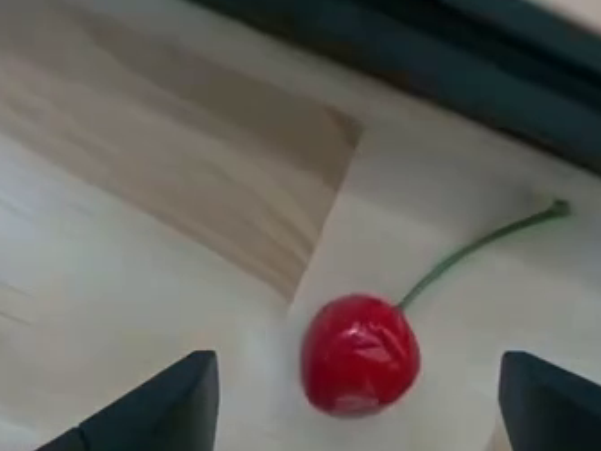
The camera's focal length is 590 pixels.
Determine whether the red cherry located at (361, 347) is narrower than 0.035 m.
yes

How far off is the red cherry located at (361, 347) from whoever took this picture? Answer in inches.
4.5 in

